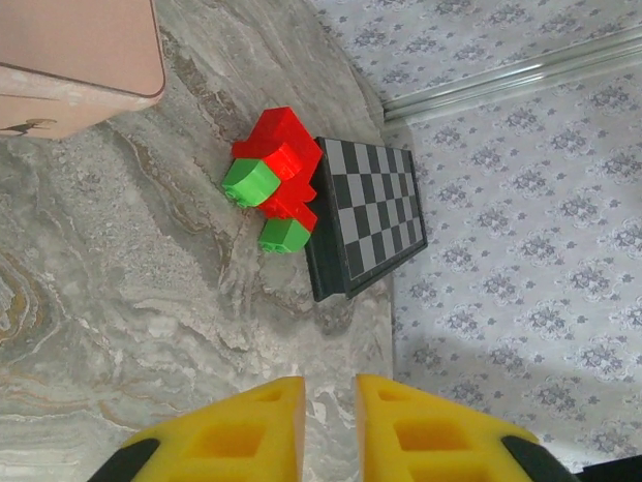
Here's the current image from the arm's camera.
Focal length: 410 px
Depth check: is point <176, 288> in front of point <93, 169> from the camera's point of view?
no
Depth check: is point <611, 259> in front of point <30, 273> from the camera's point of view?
no
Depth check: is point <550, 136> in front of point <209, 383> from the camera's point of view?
no
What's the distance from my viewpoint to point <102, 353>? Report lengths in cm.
about 25 cm
